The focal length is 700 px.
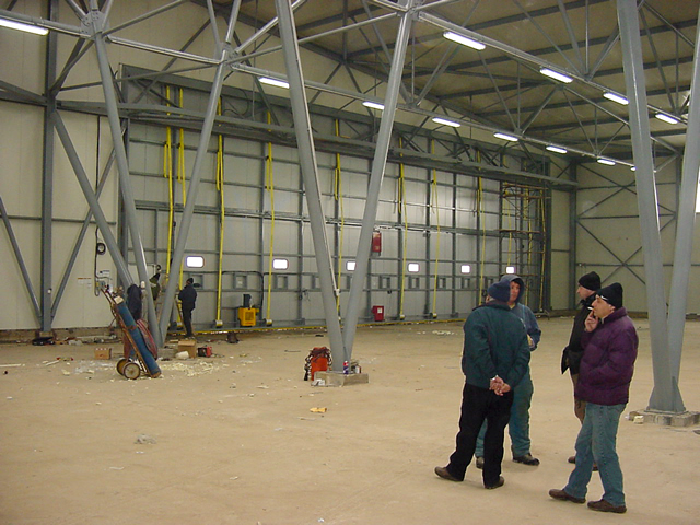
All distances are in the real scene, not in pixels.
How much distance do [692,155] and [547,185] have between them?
27273mm

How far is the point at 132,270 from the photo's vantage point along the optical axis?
21016 millimetres

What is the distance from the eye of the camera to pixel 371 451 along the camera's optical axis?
292 inches

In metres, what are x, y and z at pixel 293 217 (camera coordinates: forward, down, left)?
(25.02, -1.63, 2.02)

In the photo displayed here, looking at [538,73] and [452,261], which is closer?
[538,73]

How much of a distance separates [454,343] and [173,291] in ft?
28.1

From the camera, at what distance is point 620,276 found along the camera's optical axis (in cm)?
3572

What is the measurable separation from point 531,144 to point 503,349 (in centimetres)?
3076

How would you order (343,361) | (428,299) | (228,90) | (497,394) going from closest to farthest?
(497,394)
(343,361)
(228,90)
(428,299)

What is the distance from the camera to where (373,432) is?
8.34 metres

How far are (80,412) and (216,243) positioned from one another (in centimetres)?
1389

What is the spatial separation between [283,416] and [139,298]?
245 inches

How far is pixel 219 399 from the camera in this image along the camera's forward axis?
10.5 m

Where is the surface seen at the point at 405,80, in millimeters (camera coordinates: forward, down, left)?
(26797, -6997, -2122)

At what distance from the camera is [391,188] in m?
28.5

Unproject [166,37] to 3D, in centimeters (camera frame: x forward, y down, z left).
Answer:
(2133, -687, 560)

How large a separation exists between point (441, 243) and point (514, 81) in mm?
7962

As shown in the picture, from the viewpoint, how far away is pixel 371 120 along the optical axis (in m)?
27.0

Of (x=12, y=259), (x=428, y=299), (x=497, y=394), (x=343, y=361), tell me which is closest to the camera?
(x=497, y=394)

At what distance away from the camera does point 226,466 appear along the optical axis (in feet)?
22.1

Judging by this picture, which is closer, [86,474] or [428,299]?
[86,474]

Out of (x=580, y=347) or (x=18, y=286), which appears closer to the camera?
(x=580, y=347)

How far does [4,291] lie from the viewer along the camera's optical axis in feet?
61.3
